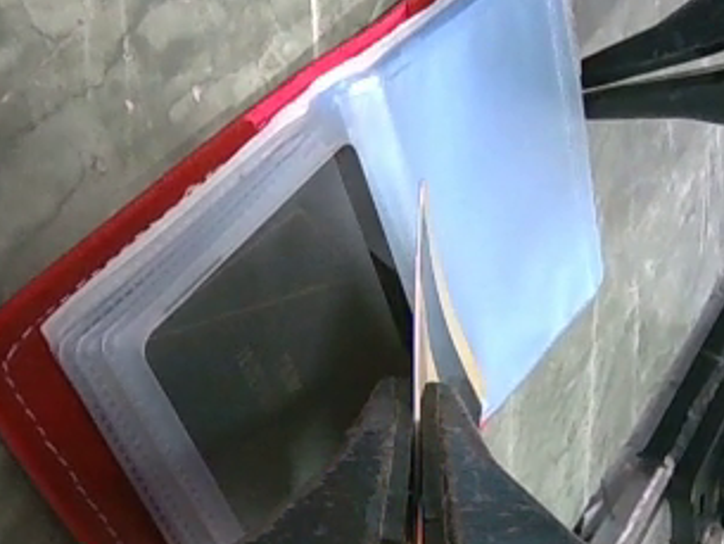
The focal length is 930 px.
[INFO] the surface at [309, 105] distance to camera: 15.6 centimeters
[INFO] the surface at [229, 426] observed depth: 14.1 centimeters
[INFO] depth reading for the surface at [314, 450]: 15.8 centimeters
